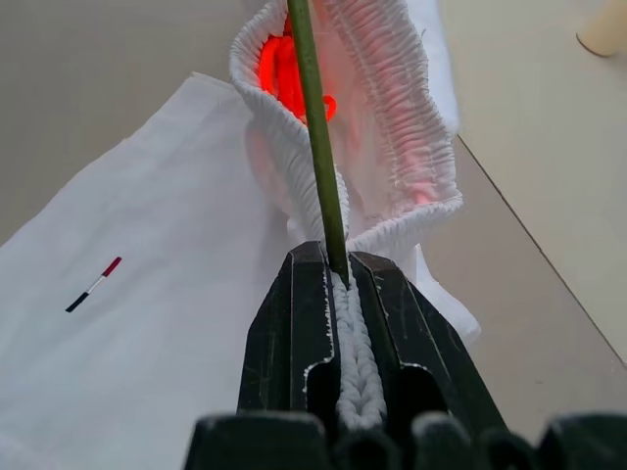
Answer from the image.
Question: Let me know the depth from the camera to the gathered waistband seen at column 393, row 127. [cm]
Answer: 13.6 cm

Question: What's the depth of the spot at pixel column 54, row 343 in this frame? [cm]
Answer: 19.4 cm

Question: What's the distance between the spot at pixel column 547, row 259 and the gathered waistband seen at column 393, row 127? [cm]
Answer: 24.0 cm

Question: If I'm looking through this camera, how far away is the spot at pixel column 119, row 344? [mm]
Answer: 201 mm

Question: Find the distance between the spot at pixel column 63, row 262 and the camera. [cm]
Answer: 21.3 cm

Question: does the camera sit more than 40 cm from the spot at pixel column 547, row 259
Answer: nope

